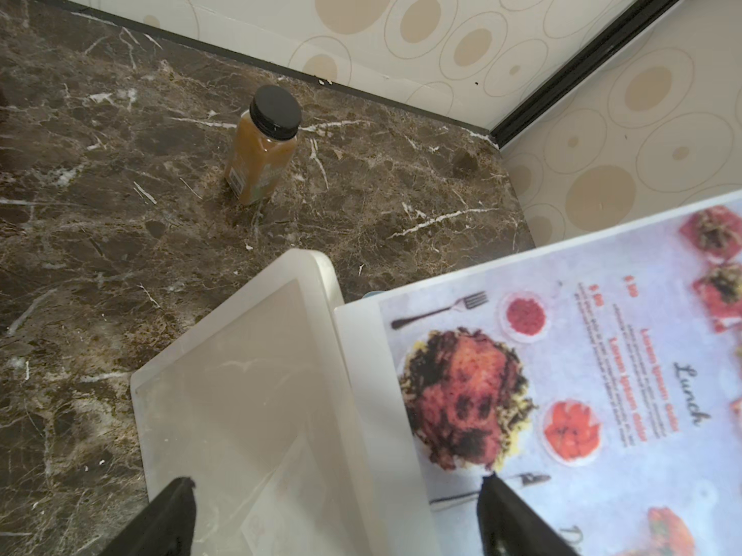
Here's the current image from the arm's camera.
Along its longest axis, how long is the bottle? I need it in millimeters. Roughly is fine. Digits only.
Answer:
107
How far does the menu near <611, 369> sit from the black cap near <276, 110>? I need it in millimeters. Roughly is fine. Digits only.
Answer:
281
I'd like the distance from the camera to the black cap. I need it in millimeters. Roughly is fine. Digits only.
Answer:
284
